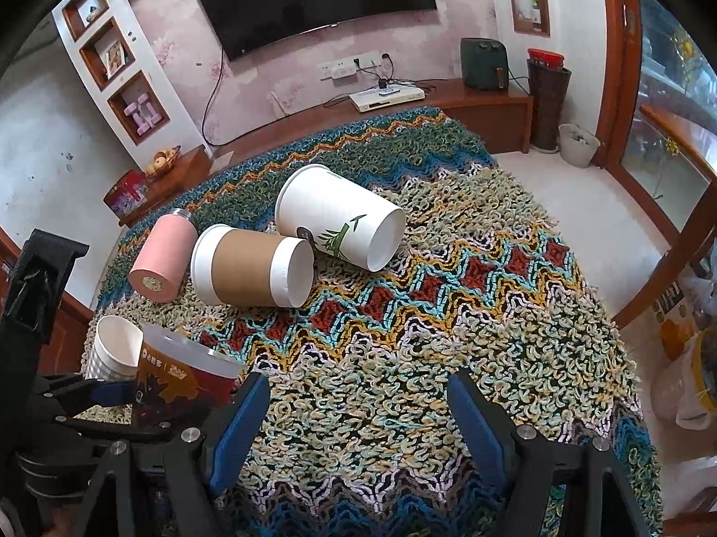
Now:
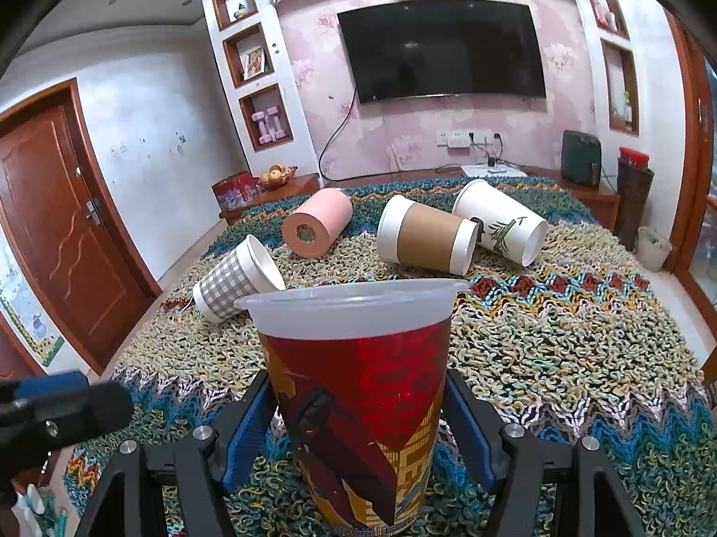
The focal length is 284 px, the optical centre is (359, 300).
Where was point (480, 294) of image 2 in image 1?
[324, 326]
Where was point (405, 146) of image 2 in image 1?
[287, 89]
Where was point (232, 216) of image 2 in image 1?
[131, 220]
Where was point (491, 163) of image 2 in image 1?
[382, 85]
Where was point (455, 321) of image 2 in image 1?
[295, 374]
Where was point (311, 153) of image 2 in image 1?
[191, 126]
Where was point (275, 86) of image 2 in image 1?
[139, 73]
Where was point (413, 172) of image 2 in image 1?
[300, 113]
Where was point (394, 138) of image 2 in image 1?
[273, 84]
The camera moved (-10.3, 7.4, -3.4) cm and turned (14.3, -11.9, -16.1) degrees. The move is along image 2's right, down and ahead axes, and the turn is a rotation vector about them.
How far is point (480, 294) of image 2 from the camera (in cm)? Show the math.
Same point in image 1: (324, 326)
Lens distortion: too large to triangulate
Depth ≈ 23.5 cm
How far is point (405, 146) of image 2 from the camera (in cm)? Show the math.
Same point in image 1: (287, 89)
Lens distortion: too large to triangulate
Depth ≈ 145.2 cm
